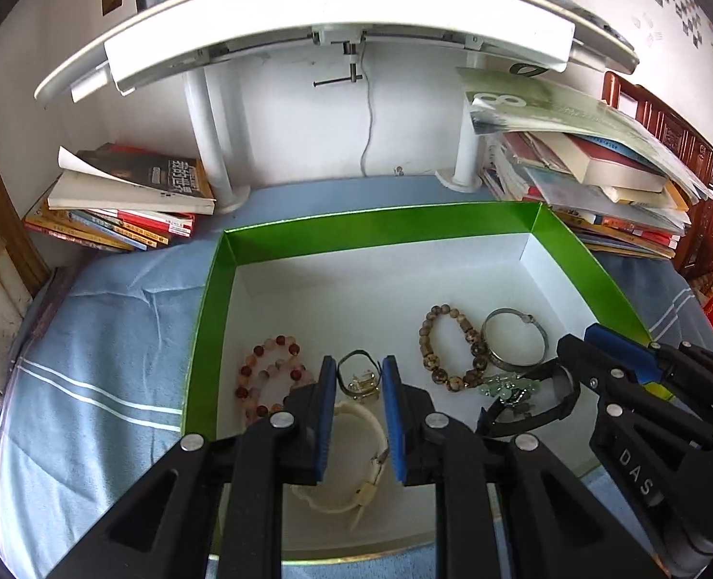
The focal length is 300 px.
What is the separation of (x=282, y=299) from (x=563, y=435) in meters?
0.248

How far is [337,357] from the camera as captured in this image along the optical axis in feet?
0.686

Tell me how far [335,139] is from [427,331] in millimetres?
324

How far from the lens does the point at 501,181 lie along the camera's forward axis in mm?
361

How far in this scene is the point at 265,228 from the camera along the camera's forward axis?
8.01 inches

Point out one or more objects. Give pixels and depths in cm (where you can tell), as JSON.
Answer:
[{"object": "blue-clothed tabletop", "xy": [112, 340], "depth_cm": 21.8}, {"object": "thin dark ring", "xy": [353, 362]}, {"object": "green box", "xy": [584, 253], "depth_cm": 18.1}]

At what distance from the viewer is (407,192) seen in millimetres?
389

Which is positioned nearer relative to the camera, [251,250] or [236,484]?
[236,484]

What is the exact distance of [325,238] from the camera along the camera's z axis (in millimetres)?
220

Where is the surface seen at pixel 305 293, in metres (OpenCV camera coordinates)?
(-0.043, 0.003, 0.248)

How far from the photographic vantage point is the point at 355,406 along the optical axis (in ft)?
0.522

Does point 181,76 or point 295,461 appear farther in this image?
point 181,76

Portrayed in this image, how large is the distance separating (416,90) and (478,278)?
29.0cm

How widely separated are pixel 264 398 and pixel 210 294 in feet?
0.255

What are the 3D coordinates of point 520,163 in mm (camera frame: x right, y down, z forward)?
(161, -123, 240)

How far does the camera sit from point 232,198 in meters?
0.373

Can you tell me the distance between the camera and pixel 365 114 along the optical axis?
1.227ft

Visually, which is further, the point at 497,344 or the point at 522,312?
the point at 522,312
